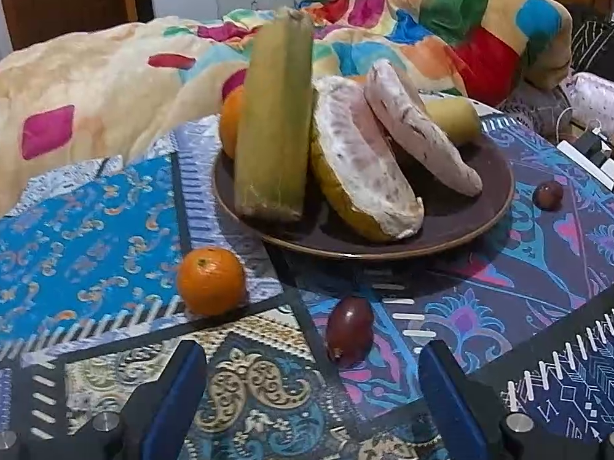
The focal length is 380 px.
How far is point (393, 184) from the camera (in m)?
0.190
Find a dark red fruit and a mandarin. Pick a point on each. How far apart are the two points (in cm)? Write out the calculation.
Dark red fruit: at (349, 331), depth ≈ 15.2 cm
Mandarin: at (212, 280), depth ≈ 16.4 cm
Gap across the image ≈ 6.3 cm
Depth gap = 16.4 - 15.2 = 1.2 cm
Distance = √(gap across the image² + depth gap²) = √(6.3² + 1.2²) = 6.4 cm
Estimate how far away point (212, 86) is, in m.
0.431
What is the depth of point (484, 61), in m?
0.567
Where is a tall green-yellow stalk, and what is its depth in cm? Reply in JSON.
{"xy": [275, 111], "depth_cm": 17.2}
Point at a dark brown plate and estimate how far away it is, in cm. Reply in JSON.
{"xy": [490, 202], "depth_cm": 20.2}
